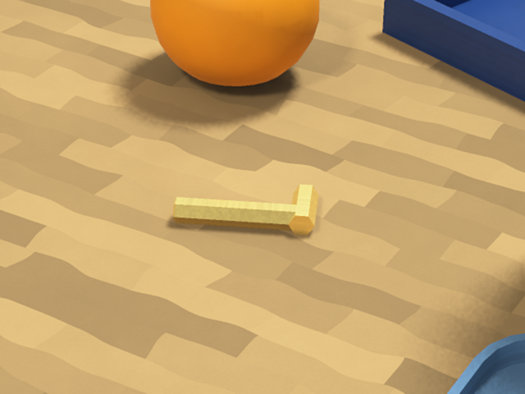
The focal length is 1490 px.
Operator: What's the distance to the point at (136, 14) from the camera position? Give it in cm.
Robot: Roughly 64.5 cm.
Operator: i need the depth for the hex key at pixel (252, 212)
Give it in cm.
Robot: Roughly 50.1 cm.
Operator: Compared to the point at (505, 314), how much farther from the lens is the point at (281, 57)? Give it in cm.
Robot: Roughly 10.0 cm.
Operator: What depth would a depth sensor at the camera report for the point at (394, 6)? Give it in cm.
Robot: Roughly 62.1 cm.
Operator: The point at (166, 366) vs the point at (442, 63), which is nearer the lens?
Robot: The point at (166, 366).
